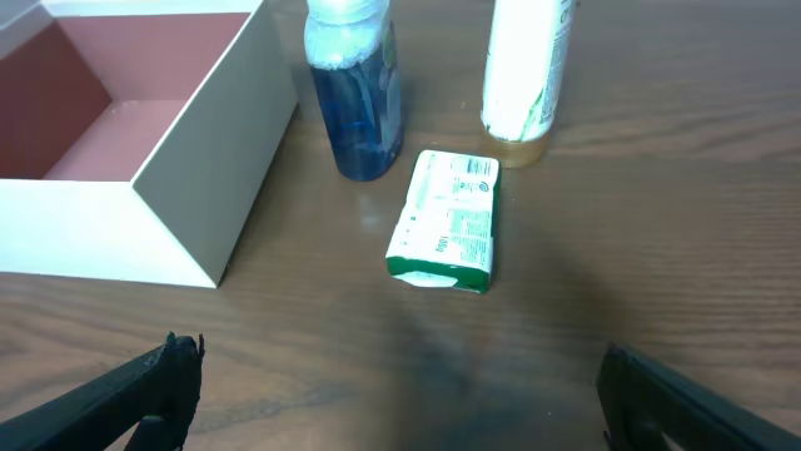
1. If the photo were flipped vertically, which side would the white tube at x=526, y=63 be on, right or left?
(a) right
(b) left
a
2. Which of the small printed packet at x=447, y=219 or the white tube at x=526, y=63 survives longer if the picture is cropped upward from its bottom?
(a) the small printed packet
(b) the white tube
b
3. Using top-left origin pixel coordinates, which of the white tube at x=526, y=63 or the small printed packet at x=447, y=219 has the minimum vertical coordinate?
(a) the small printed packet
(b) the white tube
b
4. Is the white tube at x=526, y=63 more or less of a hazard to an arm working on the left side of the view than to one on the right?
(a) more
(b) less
b
